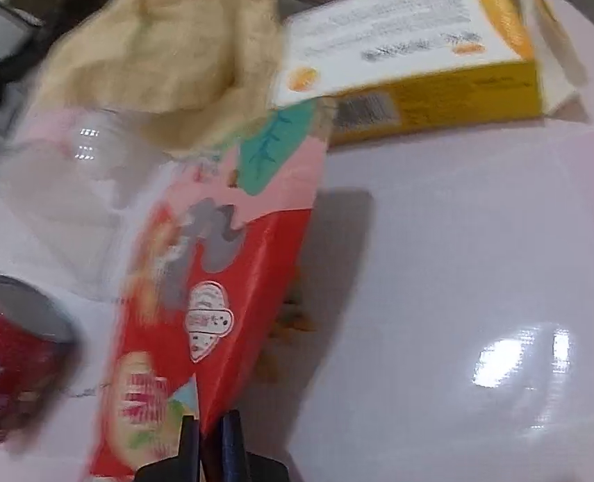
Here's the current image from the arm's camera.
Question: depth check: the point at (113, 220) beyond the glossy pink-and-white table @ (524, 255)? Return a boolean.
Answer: true

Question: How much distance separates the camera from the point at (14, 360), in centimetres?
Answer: 18.4 cm

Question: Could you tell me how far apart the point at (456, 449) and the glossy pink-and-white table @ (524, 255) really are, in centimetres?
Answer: 6.8 cm

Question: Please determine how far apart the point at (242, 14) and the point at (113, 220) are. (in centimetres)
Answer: 15.3 cm

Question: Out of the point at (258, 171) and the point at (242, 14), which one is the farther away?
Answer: the point at (242, 14)

